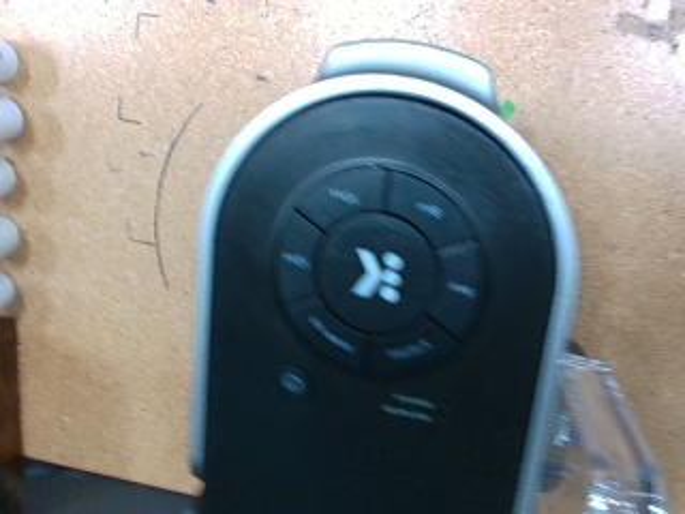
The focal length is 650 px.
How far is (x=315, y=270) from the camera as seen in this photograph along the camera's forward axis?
20.8 cm

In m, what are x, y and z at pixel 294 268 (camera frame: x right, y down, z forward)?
(-0.019, 0.004, 0.209)

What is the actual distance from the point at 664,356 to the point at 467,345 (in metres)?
0.358

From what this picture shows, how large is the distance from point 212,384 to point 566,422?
176mm

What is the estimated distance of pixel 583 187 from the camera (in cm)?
48.2

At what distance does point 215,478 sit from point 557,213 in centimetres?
15.0

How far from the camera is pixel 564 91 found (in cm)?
46.9

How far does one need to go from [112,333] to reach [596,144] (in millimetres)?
431

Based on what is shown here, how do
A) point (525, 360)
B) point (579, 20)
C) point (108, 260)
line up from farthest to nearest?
1. point (108, 260)
2. point (579, 20)
3. point (525, 360)

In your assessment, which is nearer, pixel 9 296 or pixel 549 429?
pixel 549 429

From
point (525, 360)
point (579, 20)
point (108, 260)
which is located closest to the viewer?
point (525, 360)

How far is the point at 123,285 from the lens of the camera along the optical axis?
573 mm

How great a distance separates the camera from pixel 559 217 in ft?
0.625

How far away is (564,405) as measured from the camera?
0.318 meters

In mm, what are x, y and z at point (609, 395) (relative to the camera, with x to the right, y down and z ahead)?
(123, 67, 319)

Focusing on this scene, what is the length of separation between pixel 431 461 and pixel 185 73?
0.400 meters

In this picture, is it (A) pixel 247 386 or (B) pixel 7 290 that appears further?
(B) pixel 7 290

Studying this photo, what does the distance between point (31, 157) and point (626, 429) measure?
1.650ft

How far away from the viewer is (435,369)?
20.9 cm

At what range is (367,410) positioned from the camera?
0.217 metres

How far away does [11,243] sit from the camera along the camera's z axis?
22.36 inches

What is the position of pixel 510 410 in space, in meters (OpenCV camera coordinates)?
(0.050, 0.049, 0.208)
